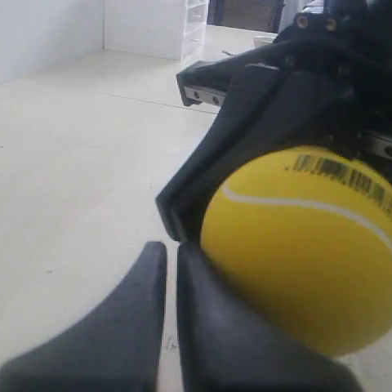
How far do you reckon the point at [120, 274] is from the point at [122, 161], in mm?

223 millimeters.

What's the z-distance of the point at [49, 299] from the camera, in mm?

317 millimeters.

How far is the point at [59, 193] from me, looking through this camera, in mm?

452 millimeters.

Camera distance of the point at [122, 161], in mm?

538 millimeters.

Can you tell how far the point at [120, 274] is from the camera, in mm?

350 millimeters.

